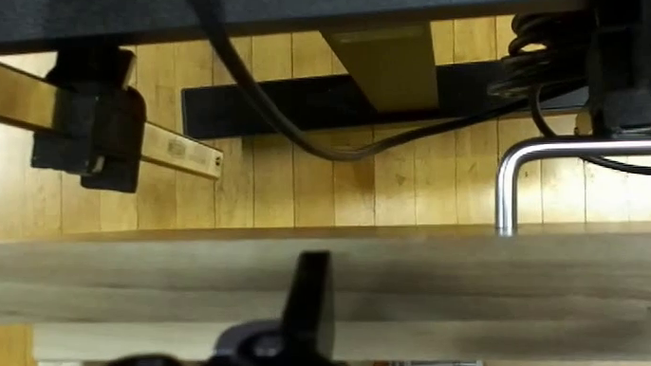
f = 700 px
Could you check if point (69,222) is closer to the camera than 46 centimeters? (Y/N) N.
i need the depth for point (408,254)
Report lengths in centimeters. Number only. 17.4
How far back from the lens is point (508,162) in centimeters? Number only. 23.1
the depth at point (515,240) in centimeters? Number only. 17.0
